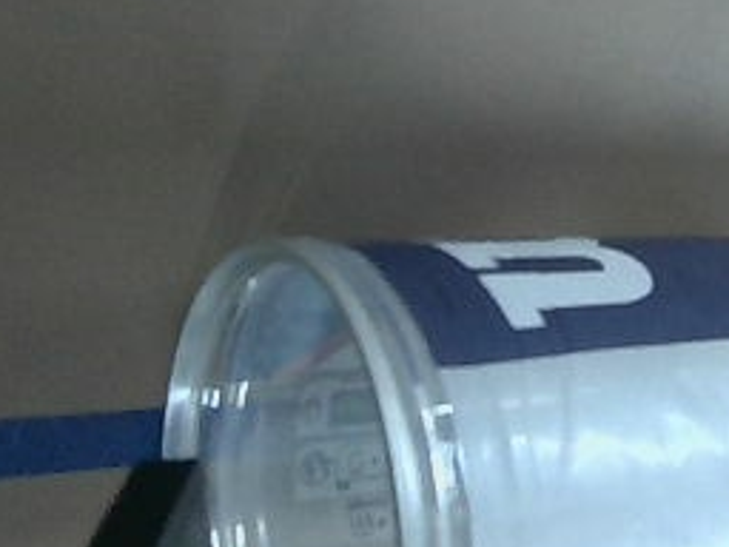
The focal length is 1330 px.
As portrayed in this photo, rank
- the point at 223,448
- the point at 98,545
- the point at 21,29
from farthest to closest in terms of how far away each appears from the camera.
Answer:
the point at 223,448 → the point at 21,29 → the point at 98,545

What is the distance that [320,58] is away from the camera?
0.203 meters

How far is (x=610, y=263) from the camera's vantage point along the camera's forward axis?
19.0cm

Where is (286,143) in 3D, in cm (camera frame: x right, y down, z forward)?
(-1.2, -2.0, 20.6)

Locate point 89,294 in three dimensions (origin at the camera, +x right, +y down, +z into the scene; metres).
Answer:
(-0.040, 0.003, 0.201)

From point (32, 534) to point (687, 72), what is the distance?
0.135m

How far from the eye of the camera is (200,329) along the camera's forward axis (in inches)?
8.18

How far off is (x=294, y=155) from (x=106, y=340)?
1.54 inches

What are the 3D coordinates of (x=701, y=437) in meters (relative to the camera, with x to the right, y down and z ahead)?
(0.045, 0.022, 0.175)

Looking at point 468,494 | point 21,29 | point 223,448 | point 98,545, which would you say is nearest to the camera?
point 98,545

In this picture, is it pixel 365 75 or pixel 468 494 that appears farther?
pixel 365 75

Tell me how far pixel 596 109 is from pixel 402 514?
10.3 centimetres

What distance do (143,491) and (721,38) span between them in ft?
0.483

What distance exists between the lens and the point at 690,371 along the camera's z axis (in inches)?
7.01

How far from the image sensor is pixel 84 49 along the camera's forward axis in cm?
18.6

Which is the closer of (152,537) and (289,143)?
(152,537)

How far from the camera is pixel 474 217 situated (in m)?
0.228

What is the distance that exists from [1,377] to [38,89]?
0.141ft

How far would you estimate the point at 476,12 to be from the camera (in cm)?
21.3

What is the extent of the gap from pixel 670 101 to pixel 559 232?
32 mm

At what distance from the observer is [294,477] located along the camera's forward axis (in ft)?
0.644

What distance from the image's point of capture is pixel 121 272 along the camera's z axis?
20.2cm

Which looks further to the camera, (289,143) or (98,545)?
(289,143)
